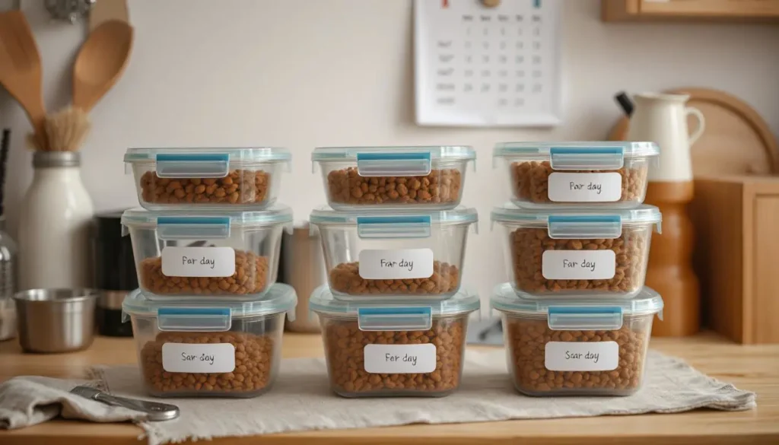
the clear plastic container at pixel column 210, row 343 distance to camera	1.26m
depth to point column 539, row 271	1.27m
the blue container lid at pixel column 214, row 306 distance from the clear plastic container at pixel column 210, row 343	0.04m
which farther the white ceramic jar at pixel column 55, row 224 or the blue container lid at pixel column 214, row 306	the white ceramic jar
